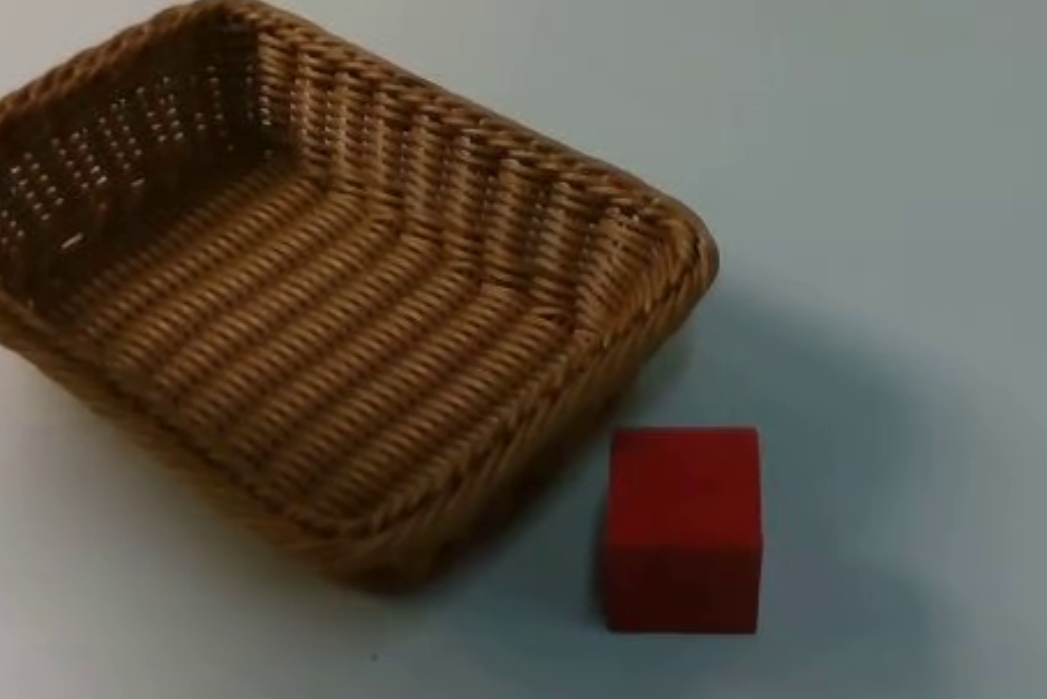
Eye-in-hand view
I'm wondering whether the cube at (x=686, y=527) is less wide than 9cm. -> yes
